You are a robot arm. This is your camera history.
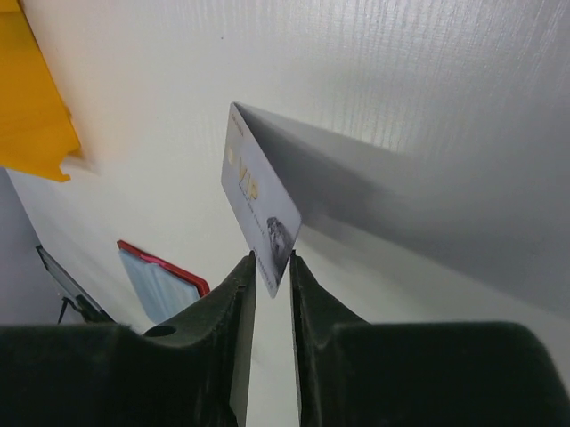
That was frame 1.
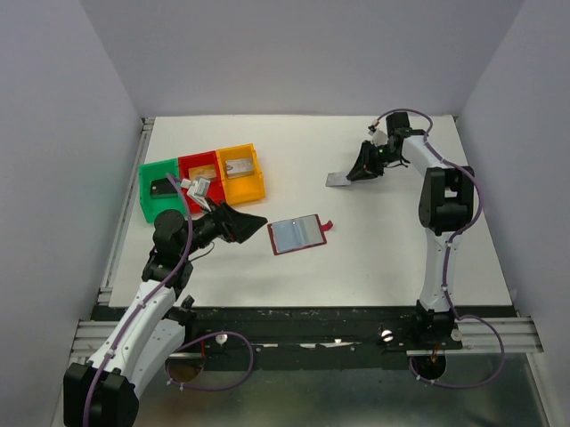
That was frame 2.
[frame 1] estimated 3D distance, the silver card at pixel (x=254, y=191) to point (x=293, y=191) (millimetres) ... 24
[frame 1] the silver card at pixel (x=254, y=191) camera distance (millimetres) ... 160
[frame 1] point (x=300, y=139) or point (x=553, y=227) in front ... point (x=553, y=227)
